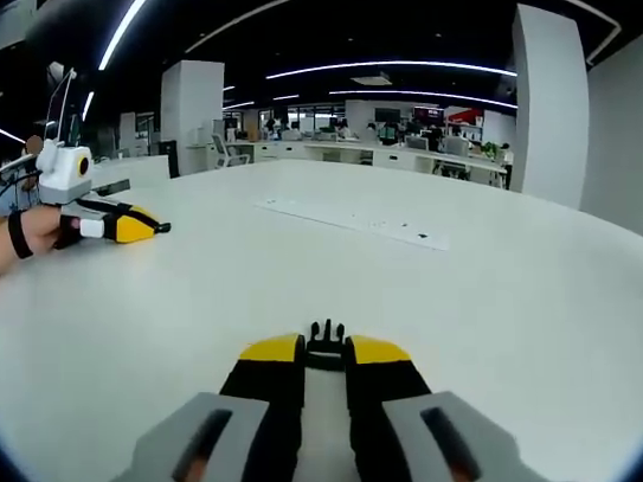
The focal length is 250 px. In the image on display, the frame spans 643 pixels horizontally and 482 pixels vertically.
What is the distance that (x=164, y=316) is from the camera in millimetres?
141

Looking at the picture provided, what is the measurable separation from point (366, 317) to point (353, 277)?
5.3 cm

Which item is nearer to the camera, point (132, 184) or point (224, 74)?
point (132, 184)

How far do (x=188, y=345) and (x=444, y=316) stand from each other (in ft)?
0.56

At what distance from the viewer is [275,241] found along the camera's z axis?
0.27m

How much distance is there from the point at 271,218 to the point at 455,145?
3209 mm

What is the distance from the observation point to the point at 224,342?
13.0 cm

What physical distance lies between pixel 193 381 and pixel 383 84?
578.5cm

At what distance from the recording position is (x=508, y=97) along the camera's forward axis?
354.2cm

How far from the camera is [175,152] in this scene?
3.77 meters

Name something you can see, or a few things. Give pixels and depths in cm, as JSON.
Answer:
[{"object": "red sign", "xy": [463, 116], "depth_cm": 429.1}, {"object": "white table", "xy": [515, 339], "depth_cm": 12.5}, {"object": "flat white strip", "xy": [354, 222], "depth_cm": 34.1}]

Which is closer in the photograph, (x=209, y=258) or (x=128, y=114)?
(x=209, y=258)

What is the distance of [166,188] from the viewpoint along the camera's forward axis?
0.54 m

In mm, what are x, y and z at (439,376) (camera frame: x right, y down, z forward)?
(64, 74, 110)

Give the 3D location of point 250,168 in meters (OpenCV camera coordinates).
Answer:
(-0.245, -0.247, 0.808)

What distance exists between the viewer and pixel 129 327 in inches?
4.84

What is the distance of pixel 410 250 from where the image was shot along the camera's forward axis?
26.5 cm

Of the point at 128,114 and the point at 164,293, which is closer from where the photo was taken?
the point at 164,293
